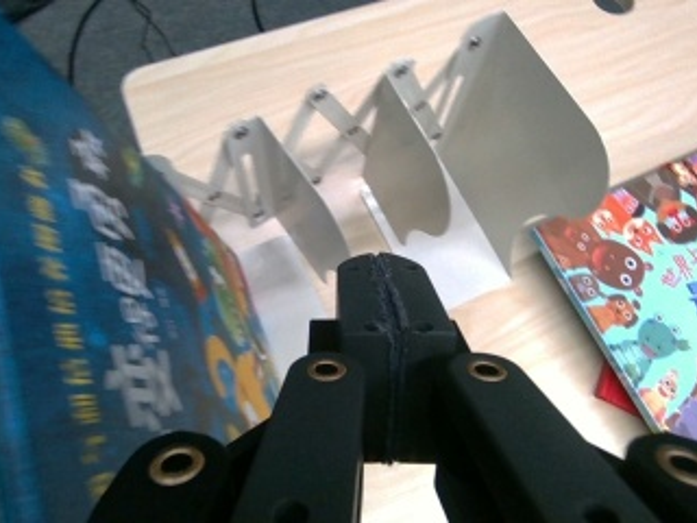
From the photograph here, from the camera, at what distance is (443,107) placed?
0.376 m

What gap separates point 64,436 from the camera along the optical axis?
9.7 cm

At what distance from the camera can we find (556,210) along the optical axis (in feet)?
1.088

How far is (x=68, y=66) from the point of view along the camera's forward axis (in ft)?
4.048

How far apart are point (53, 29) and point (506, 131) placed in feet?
4.665

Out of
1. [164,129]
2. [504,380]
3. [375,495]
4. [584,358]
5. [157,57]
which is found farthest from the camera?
[157,57]

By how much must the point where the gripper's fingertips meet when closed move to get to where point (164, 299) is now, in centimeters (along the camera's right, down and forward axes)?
(-8.0, 0.8, 7.3)

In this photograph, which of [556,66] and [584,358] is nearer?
[584,358]

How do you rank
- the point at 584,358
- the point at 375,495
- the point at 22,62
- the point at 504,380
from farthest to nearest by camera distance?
1. the point at 584,358
2. the point at 375,495
3. the point at 22,62
4. the point at 504,380

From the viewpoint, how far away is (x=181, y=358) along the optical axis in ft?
0.592

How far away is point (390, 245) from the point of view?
0.422 meters

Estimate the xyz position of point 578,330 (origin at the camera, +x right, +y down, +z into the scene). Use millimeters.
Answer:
(197, 59, 409)

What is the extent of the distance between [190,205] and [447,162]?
24.5 centimetres

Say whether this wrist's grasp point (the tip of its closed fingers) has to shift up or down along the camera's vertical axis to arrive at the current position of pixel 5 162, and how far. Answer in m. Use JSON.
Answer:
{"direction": "up", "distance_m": 0.033}

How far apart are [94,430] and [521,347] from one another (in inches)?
14.10

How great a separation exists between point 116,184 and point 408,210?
218mm

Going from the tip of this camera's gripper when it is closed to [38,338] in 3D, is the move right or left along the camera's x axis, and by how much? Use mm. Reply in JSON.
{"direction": "left", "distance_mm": 75}

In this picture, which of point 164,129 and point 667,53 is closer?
point 164,129

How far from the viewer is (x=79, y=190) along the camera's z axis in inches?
5.98

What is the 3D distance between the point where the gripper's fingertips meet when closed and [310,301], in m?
0.288

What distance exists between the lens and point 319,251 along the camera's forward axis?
333mm

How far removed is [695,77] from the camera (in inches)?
20.43

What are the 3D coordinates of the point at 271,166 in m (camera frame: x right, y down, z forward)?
(-0.052, -0.063, 0.314)

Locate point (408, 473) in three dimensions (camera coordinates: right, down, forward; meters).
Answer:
(0.045, 0.161, 0.358)

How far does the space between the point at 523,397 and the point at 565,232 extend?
36.7 centimetres

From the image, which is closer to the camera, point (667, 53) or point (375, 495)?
point (375, 495)

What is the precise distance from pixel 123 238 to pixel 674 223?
17.11 inches
